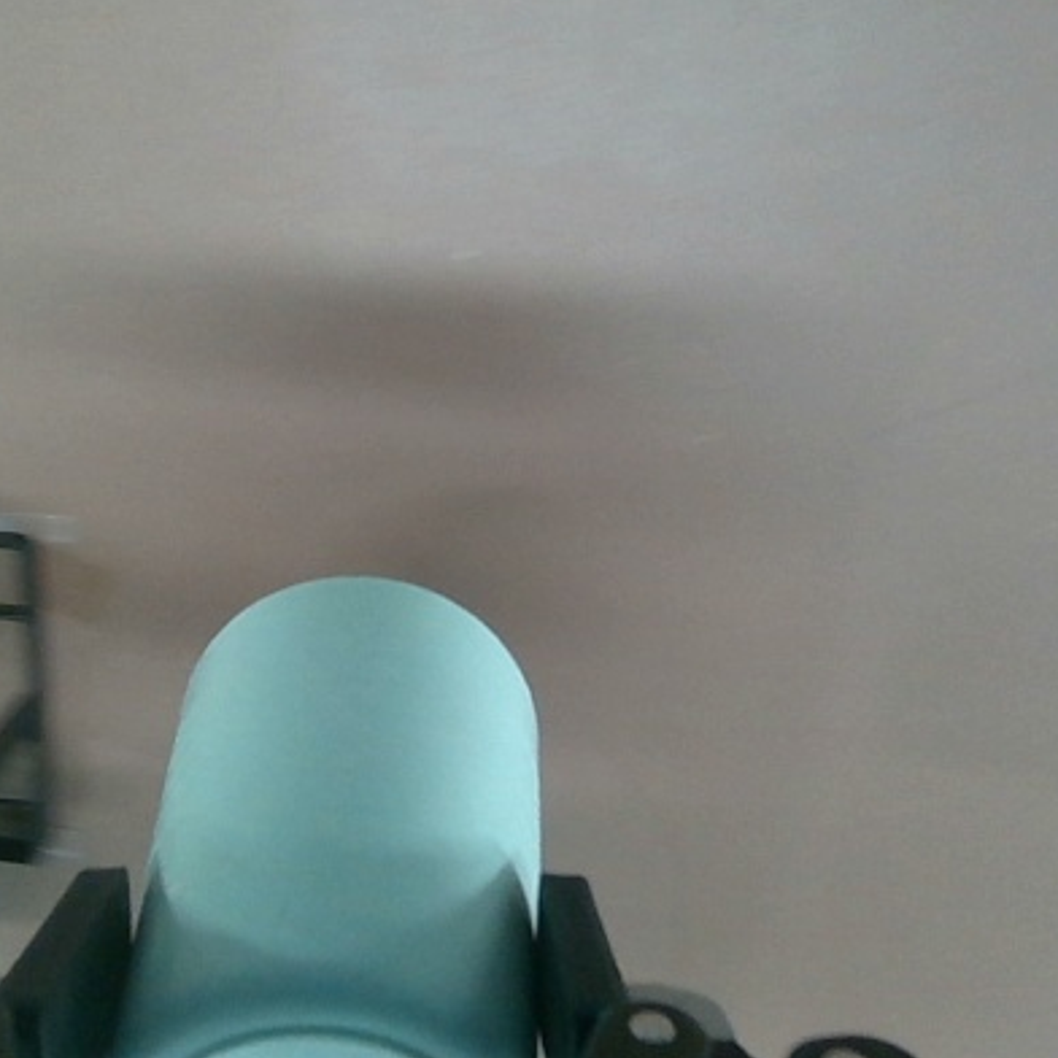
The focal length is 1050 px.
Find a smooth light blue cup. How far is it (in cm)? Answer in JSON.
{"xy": [327, 1013], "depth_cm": 11.3}
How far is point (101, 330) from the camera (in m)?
0.347
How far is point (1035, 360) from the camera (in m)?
0.327
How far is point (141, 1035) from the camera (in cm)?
12.0
